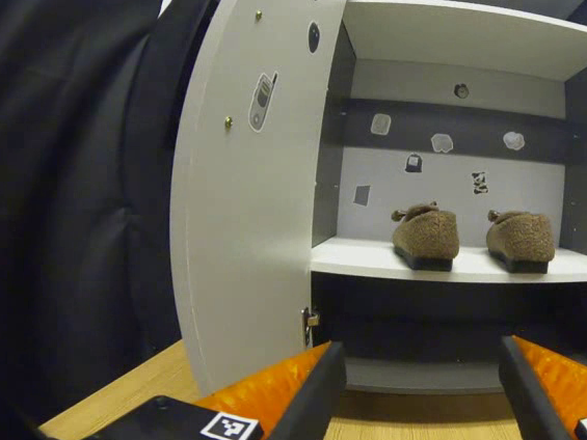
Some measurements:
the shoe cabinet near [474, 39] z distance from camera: 40 cm
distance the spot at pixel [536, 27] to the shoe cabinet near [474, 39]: 11 cm
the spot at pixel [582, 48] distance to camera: 31 cm
